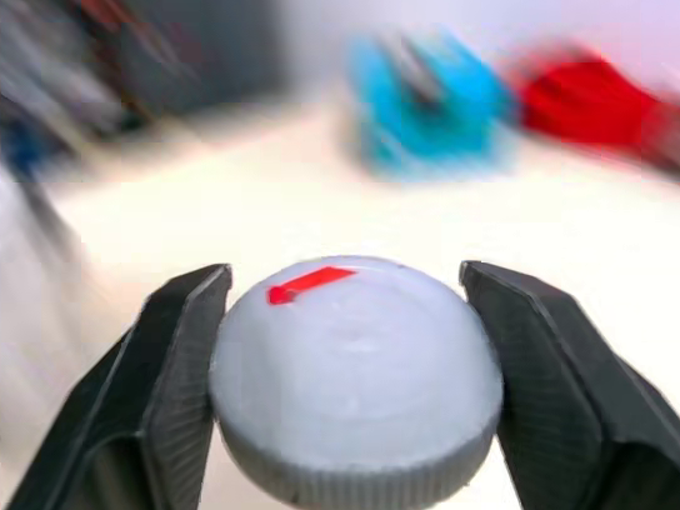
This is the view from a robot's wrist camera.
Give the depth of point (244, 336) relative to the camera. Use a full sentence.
The range from the camera to point (244, 336) is 81 millimeters.
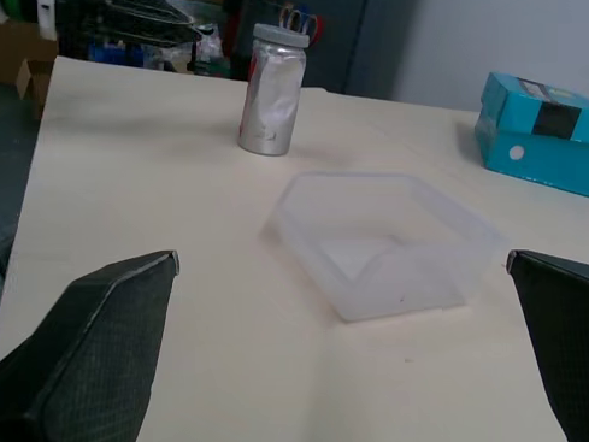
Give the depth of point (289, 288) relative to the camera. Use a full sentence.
The range from the camera to point (289, 288) is 287 millimeters.
